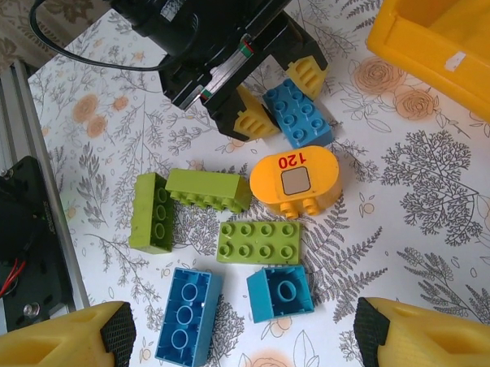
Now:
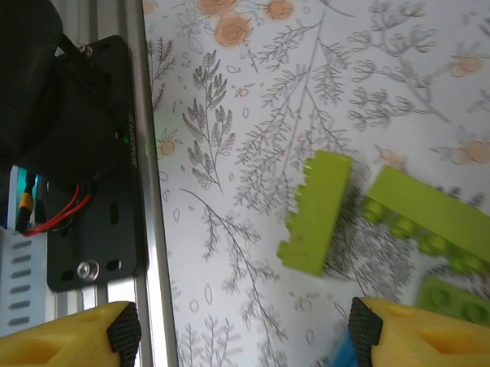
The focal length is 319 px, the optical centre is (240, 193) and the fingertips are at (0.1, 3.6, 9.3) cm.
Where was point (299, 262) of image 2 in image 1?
[138, 242]
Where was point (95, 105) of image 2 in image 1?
[12, 202]
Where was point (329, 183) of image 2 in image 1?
[146, 191]
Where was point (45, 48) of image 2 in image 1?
out of view
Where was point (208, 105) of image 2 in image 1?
[90, 177]
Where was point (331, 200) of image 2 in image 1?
[149, 199]
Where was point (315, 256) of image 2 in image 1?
[146, 234]
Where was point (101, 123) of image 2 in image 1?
[19, 211]
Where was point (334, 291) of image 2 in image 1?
[180, 256]
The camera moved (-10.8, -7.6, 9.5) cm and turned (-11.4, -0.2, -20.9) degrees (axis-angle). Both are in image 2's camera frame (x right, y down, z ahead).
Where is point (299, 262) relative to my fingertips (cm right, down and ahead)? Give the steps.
In image 1: (138, 242)
Lens distortion: small
Without the rotation = (138, 242) rotated by (11.4, 0.2, 20.9) degrees = (140, 140)
Parallax in x = 140 − 299 = -159 px
Pixels from centre = 140 − 240 = -100 px
Depth = (focal length × move right − pixels from centre × move ahead) / parallax = (319 × (-10.8) − (-100) × 9.5) / (-159) = (-3445.2 − (-950)) / (-159) = -2495.2 / (-159) = 15.7 cm
Right of the camera = (x − centre x) × depth / focal length = (299 − 240) × 15.7 / 319 = 2.9 cm
Down from the camera = (y − centre y) × depth / focal length = (262 − 193) × 15.7 / 319 = 3.4 cm
From the fingertips = (right, down, depth) − fingertips = (2.9, 3.4, 15.7) − (0.1, 3.6, 9.3) = (2.8, -0.2, 6.4) cm
Between the fingers? no
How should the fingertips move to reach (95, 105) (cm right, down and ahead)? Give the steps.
In image 1: (12, 202)
Lens distortion: small
Without the rotation = (12, 202) rotated by (11.4, 0.2, 20.9) degrees = (28, 54)
Parallax in x = 28 − 95 = -67 px
Pixels from centre = 28 − 240 = -212 px
Depth = (focal length × move right − pixels from centre × move ahead) / parallax = (319 × (-10.8) − (-212) × 9.5) / (-67) = (-3445.2 − (-2014)) / (-67) = -1431.2 / (-67) = 21.4 cm
Right of the camera = (x − centre x) × depth / focal length = (95 − 240) × 21.4 / 319 = -9.7 cm
Down from the camera = (y − centre y) × depth / focal length = (105 − 193) × 21.4 / 319 = -5.9 cm
From the fingertips = (right, down, depth) − fingertips = (-9.7, -5.9, 21.4) − (0.1, 3.6, 9.3) = (-9.8, -9.5, 12.1) cm
Between the fingers? no
